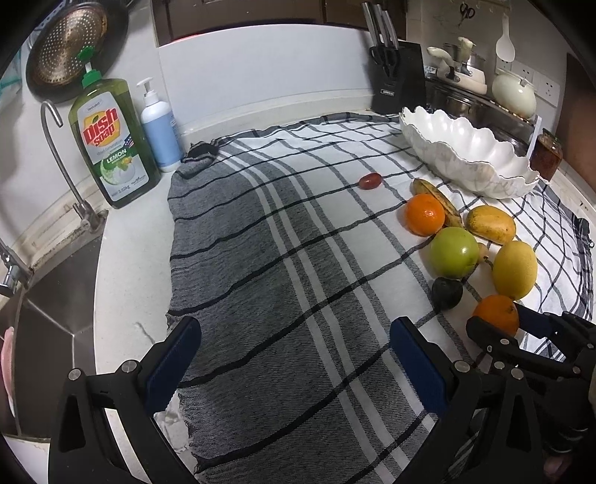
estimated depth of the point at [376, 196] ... 0.266 meters
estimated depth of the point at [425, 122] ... 0.361 meters
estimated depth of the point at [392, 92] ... 0.441 meters
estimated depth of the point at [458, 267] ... 0.158 meters
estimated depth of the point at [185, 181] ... 0.312 meters
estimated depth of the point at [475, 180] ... 0.230 meters
